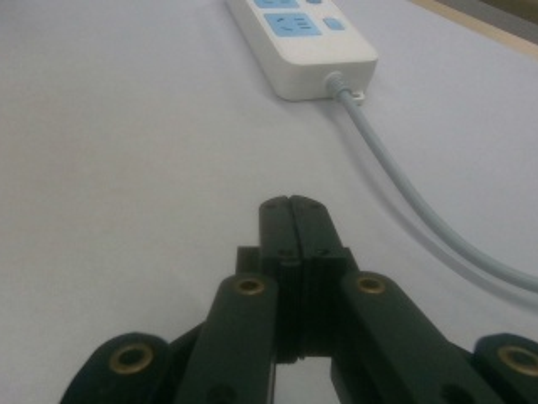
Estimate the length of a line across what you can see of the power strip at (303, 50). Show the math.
Actual size ≈ 8.7 cm
Edges: (253, 50), (375, 50)
Size in the image = 375 - 253 = 122 px
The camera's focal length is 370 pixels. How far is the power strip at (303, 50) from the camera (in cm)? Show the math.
Distance = focal length * actual size / size in the image = 370 * 8.7 / 122 = 26.4 cm
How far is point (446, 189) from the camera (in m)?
0.21
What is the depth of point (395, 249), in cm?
18.5
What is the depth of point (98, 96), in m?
0.23
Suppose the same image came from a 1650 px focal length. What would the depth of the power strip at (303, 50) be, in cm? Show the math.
Distance = focal length * actual size / size in the image = 1650 * 8.7 / 122 = 117.7 cm
